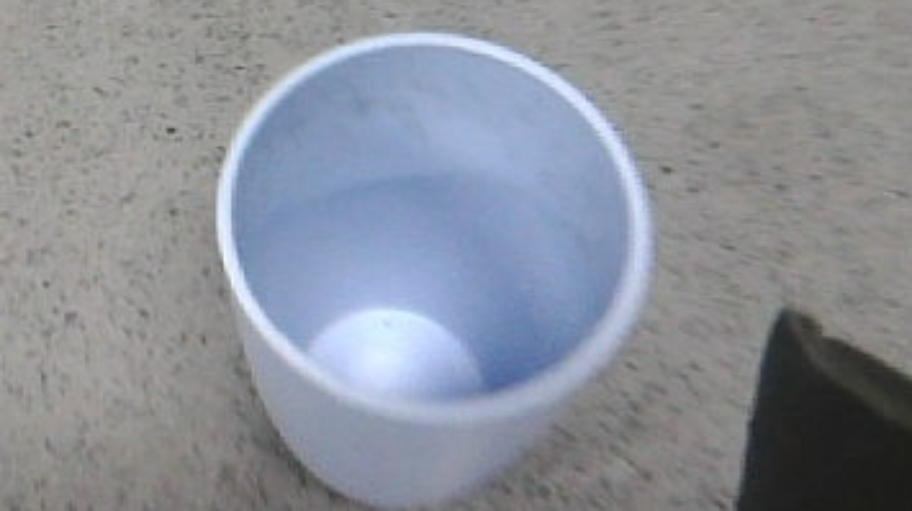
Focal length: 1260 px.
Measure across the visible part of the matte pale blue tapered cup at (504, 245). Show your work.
True size ≈ 7.6 cm
Opposite edges: (237, 312), (649, 209)
Size in the image = √((649 − 237)² + (312 − 209)²) = 425 px
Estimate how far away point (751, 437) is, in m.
0.10
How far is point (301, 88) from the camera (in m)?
0.24
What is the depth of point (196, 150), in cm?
35.8
